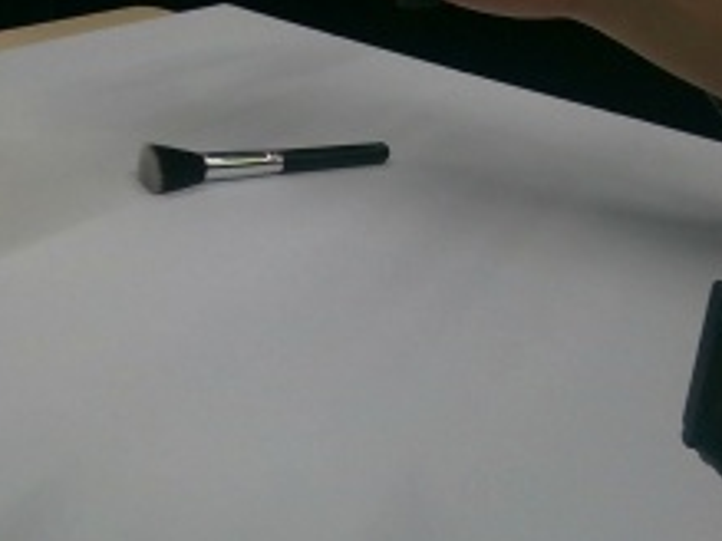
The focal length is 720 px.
### is the brush at (262, 163) nearer to camera compared to pixel (463, 437)
No.

### I need the actual distance from pixel (271, 374) to pixel (459, 397), not the on-screen one. [millimeters]
About 69 mm, straight-line.

### Pixel (565, 470) is how far from the camera? [millimeters]
It's about 246 mm away.

### Which object has the greater depth, pixel (387, 117) or pixel (634, 295)?
The farther one is pixel (387, 117).

